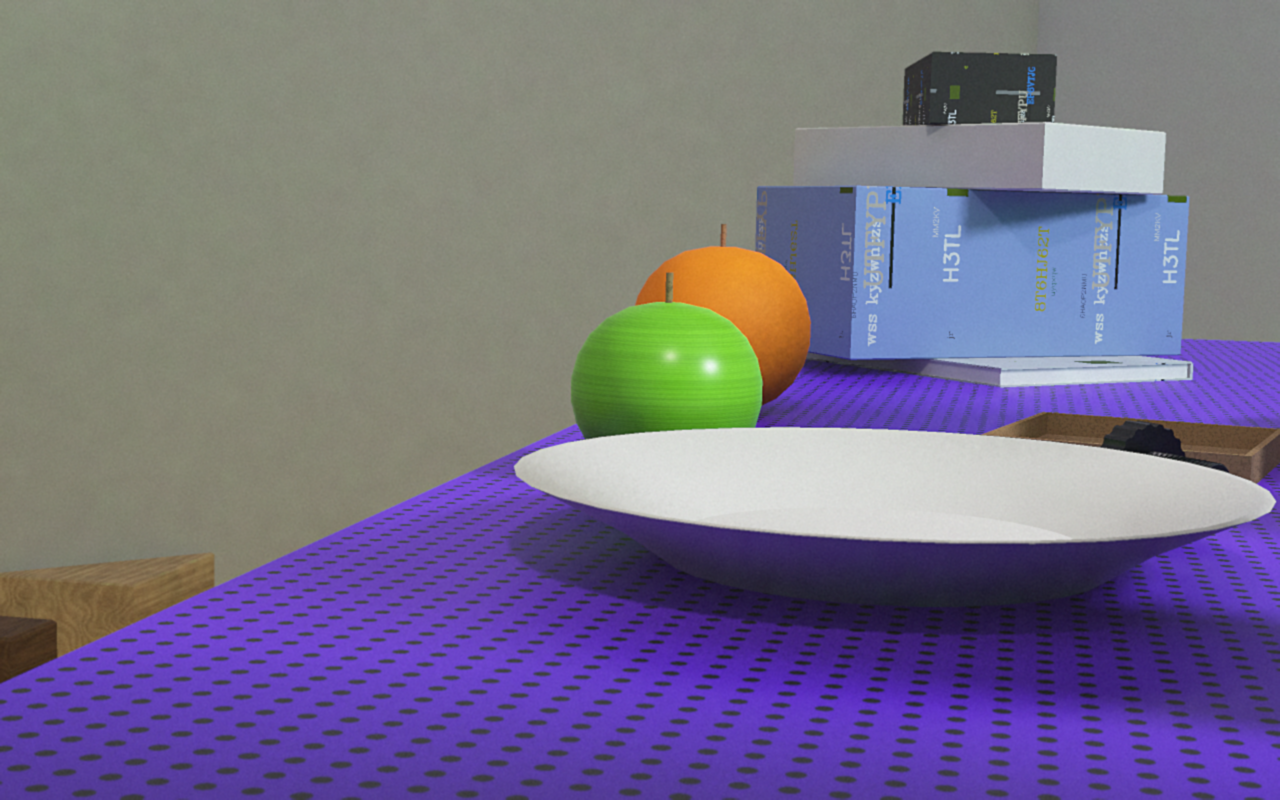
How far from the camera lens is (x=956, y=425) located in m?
0.78

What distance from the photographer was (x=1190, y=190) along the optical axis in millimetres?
4514

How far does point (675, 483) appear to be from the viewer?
519mm

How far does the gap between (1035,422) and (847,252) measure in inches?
11.41

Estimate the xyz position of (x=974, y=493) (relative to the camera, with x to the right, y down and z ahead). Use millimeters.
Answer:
(100, 28, 529)

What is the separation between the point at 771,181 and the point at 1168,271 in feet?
11.13

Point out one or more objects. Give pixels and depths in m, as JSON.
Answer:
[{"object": "box", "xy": [983, 157], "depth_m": 0.990}]

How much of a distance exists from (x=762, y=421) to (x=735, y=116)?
3635 mm

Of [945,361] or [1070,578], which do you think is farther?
[945,361]

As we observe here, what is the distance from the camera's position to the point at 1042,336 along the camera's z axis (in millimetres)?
1030

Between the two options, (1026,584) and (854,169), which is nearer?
(1026,584)

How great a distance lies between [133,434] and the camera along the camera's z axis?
11.650ft

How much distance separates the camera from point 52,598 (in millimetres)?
3385

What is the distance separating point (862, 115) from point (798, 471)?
4.13 meters

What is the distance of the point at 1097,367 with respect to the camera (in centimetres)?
99.0

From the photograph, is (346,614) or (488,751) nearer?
(488,751)

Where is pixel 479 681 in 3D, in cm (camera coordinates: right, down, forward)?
(-3.1, 5.4, 34.1)

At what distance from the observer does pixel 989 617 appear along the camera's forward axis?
405mm
